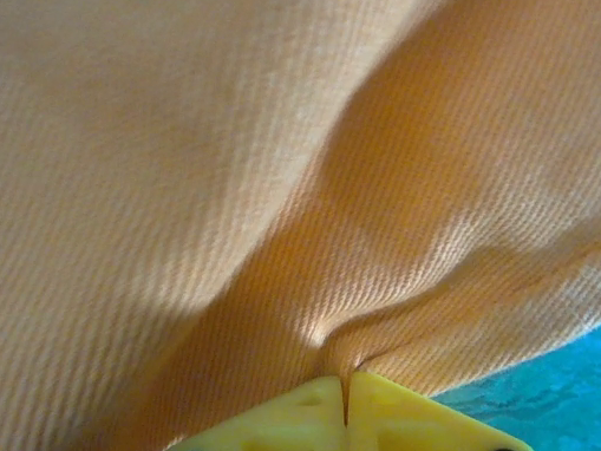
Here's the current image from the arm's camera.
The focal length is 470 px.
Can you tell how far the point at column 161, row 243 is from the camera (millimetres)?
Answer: 74 millimetres
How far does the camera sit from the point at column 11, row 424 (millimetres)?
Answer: 70 millimetres
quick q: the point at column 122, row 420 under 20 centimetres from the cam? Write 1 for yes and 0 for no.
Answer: 1
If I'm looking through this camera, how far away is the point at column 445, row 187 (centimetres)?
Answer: 8.6 centimetres
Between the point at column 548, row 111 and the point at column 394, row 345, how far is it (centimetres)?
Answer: 5.3 centimetres
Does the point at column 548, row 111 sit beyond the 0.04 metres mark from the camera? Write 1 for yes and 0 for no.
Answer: 1
